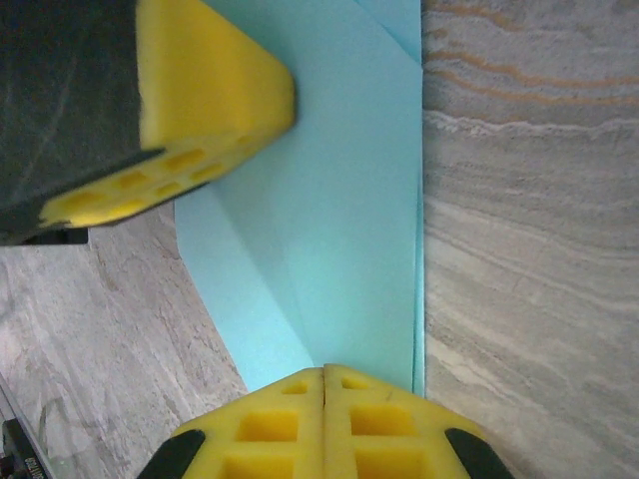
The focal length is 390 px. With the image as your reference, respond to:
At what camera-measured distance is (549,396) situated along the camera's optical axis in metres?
0.065

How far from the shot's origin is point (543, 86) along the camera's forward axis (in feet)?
0.208

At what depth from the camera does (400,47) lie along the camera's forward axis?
7.8cm

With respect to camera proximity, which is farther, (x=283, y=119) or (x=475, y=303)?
(x=283, y=119)

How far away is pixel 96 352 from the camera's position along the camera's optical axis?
21.1 cm

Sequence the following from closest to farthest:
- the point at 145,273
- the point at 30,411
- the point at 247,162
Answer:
the point at 247,162, the point at 145,273, the point at 30,411

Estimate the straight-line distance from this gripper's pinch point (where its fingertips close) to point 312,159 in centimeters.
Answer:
5.5

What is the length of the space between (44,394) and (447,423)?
0.337 meters

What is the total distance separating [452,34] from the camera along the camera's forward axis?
73 mm

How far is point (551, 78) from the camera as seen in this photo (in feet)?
0.205

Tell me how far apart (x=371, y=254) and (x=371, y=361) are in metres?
0.024

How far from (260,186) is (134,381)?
0.420ft

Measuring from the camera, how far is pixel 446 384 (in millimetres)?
77

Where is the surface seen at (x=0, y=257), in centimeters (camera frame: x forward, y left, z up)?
(37.6, 31.2, -1.8)

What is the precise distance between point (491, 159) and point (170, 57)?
63 millimetres

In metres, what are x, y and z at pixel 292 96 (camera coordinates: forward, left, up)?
(0.096, 0.007, 0.036)

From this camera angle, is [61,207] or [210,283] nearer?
[61,207]

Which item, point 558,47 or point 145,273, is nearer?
point 558,47

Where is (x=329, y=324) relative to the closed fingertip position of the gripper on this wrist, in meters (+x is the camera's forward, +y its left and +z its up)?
(0.001, -0.001, 0.015)

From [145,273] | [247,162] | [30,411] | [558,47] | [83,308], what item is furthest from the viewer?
[30,411]

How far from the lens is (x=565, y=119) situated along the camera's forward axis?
0.202ft

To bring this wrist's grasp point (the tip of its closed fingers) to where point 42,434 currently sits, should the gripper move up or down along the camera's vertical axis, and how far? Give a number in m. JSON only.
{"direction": "down", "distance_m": 0.119}

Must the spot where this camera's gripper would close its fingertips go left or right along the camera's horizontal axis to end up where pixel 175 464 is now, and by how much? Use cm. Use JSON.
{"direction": "left", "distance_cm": 2.2}

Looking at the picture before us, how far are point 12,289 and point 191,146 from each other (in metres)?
0.375

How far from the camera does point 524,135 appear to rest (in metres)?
0.066

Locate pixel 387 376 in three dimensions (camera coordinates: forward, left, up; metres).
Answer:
(0.085, -0.015, -0.030)

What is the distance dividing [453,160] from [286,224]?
4.6 cm
